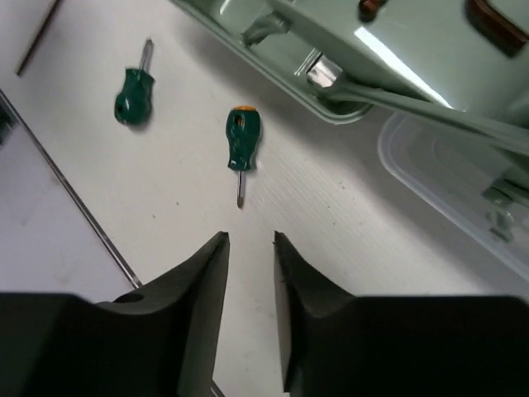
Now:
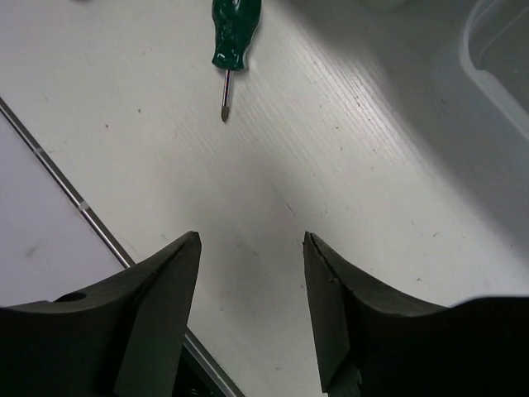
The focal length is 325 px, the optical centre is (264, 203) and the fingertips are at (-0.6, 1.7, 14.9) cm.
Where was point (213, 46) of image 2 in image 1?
[228, 155]
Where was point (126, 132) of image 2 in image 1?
[168, 220]
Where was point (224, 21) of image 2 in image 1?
[234, 138]
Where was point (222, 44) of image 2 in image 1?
[234, 154]
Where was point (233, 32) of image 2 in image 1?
[241, 145]
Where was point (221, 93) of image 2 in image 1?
[236, 187]
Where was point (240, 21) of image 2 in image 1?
[245, 137]
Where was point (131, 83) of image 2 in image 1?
[171, 184]
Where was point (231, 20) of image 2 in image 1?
[239, 137]
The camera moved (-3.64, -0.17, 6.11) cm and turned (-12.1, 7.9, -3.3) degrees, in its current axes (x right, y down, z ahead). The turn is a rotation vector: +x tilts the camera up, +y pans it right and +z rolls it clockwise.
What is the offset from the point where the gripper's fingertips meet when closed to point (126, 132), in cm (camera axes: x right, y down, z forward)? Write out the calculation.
Same point in image 1: (168, 220)
Lens distortion: small
Corrected for the turn = (168, 220) rotated by (12.1, -7.9, 3.3) degrees = (116, 143)
Shift in y = 143 - 132 = 11 px
Pixels from centre = 143 - 203 = -60 px
Depth = (focal length * move down - pixels from centre * move ahead) / shift = (325 * (-0.17) - (-60) * 6.11) / 11 = (-55.25 - (-366.6)) / 11 = 311.35 / 11 = 28.3 cm
Right of the camera = (x - centre x) * depth / focal length = (126 - 264) * 28.3 / 325 = -12.0 cm
Down from the camera = (y - centre y) * depth / focal length = (132 - 203) * 28.3 / 325 = -6.2 cm
From the fingertips = (right, down, depth) - fingertips = (-12.0, -6.2, 28.3) - (-0.6, 1.7, 14.9) = (-11.4, -7.9, 13.4) cm
Is that point where the fingertips would close? no
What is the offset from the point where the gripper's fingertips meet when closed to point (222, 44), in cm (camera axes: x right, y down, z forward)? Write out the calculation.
Same point in image 1: (234, 154)
Lens distortion: small
Corrected for the turn = (234, 154) rotated by (12.1, -7.9, 3.3) degrees = (190, 75)
Shift in x = 190 - 222 = -32 px
Pixels from centre = 190 - 264 = -74 px
Depth = (focal length * move right - pixels from centre * move ahead) / shift = (325 * (-3.64) - (-74) * 6.11) / (-32) = (-1183 - (-452.14)) / (-32) = -730.86 / (-32) = 22.8 cm
Right of the camera: about -3.0 cm
Down from the camera: about -11.3 cm
From the fingertips = (right, down, depth) - fingertips = (-3.0, -11.3, 22.8) - (-0.6, 1.7, 14.9) = (-2.4, -13.0, 7.9) cm
Is that point where the fingertips would close? no
